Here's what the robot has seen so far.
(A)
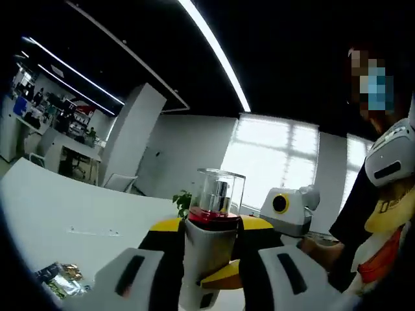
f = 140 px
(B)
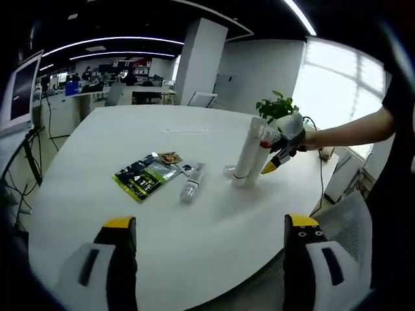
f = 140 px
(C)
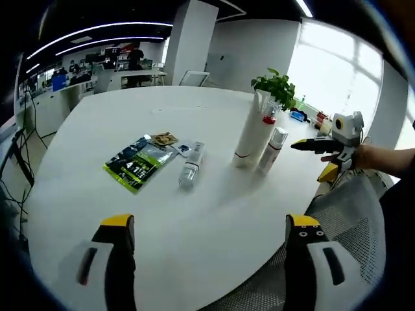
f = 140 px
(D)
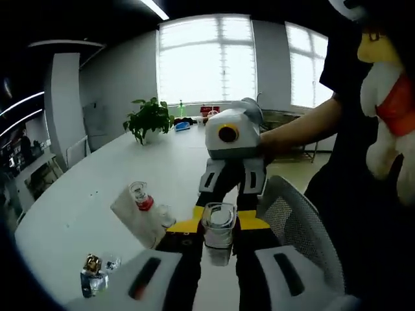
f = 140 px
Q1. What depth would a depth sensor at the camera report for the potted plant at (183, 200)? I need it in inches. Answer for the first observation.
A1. 38.5

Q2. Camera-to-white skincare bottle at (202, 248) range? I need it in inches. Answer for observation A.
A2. 3.4

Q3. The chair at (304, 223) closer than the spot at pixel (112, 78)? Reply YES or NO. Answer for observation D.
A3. YES.

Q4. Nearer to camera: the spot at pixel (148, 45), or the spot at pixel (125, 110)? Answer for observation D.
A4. spot at pixel (148, 45)

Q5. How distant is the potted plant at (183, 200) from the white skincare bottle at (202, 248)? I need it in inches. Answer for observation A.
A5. 37.5

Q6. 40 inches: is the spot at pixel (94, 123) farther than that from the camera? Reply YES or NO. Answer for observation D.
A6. YES.

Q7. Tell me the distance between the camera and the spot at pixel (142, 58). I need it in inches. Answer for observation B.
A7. 178.3

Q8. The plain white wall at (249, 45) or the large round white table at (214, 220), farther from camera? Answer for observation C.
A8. plain white wall

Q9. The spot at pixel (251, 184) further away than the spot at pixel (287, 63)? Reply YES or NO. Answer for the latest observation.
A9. NO.

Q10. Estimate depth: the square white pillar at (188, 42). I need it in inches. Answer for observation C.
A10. 81.6

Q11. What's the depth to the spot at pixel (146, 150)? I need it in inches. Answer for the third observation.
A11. 12.2

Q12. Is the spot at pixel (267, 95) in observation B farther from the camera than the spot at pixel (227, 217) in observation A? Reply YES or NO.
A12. YES.

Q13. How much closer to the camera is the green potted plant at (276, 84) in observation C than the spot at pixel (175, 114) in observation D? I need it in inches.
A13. 62.4

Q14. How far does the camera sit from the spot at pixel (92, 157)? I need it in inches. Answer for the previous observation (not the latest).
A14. 9.8

